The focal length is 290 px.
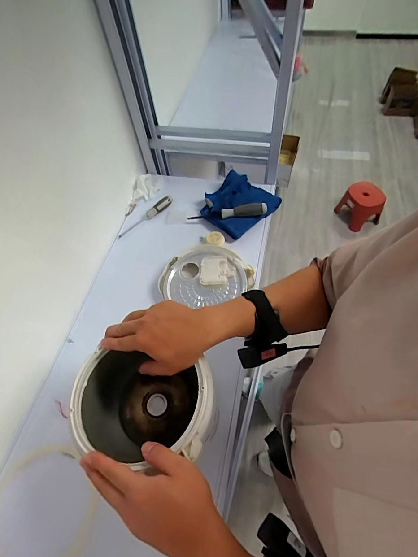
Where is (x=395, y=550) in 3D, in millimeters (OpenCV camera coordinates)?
(129, 187, 200)

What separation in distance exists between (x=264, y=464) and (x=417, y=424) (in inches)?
52.00

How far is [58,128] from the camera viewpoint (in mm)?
770

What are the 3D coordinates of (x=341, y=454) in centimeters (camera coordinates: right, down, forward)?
(12.3, 16.4, 27.2)

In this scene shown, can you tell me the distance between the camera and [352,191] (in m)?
1.853

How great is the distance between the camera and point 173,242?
83.1 centimetres

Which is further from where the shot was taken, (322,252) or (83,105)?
(322,252)

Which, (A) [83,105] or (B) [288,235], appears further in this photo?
(B) [288,235]

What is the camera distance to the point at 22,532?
51.1 centimetres

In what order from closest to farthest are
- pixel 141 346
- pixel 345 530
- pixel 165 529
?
1. pixel 345 530
2. pixel 165 529
3. pixel 141 346

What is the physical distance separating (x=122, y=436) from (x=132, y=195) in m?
0.658

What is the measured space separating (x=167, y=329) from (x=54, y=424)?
50.4cm

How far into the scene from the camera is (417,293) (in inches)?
9.67

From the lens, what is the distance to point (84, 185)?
805 millimetres

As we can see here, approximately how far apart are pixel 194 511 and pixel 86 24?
0.863 meters

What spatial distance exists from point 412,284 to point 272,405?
2.232ft

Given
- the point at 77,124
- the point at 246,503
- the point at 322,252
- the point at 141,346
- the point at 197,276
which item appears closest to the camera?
the point at 141,346

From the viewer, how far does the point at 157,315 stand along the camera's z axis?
40.2 cm

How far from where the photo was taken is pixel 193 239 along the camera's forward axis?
2.701 ft

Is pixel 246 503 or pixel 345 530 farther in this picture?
pixel 246 503

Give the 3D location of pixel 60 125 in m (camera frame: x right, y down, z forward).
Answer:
(-0.391, -0.403, 0.768)

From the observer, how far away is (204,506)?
1.025 feet

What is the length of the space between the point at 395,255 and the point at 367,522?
0.742ft
